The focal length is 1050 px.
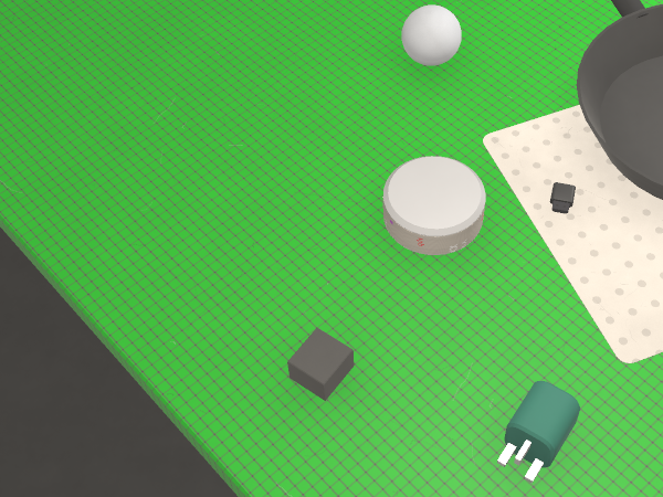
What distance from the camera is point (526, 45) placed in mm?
1012

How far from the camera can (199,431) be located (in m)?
0.788

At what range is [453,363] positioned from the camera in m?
0.811

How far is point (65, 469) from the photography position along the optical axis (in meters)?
1.768

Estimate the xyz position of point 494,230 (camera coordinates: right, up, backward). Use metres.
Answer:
(0.138, 0.015, -0.884)

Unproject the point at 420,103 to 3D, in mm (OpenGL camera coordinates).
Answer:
(83, 135, -973)

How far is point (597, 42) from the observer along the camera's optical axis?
0.949 meters

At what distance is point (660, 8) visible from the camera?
971 mm

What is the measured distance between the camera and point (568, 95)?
97.1 centimetres

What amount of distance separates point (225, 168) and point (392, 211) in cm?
16.9

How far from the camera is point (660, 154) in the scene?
0.920 meters
